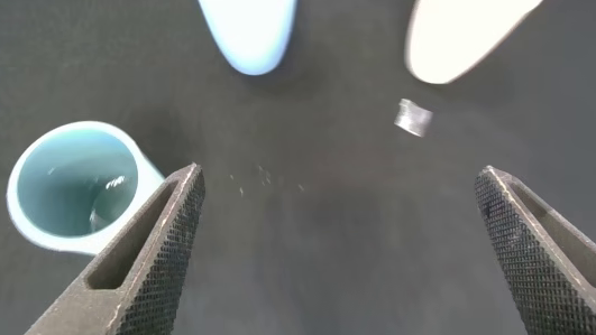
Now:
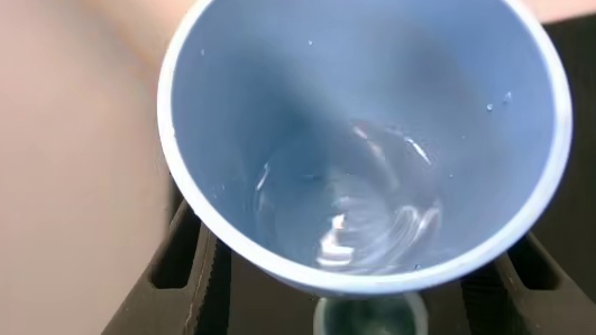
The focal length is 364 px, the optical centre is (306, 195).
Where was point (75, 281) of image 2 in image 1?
out of view
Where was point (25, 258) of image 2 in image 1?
out of view
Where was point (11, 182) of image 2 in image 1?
out of view
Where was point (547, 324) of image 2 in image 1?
on the gripper
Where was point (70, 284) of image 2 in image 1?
out of view
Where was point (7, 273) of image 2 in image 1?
out of view
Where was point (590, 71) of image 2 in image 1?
out of view
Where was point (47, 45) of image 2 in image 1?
out of view
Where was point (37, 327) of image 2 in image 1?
out of view
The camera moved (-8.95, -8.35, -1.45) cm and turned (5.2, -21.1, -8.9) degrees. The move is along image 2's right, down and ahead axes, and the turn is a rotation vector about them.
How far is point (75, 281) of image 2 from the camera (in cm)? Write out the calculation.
Match in image 1: out of view, so can't triangulate
Depth by eye ≈ 30.1 cm
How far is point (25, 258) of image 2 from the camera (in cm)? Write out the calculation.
Match in image 1: out of view, so can't triangulate
Depth by eye ≈ 26.6 cm
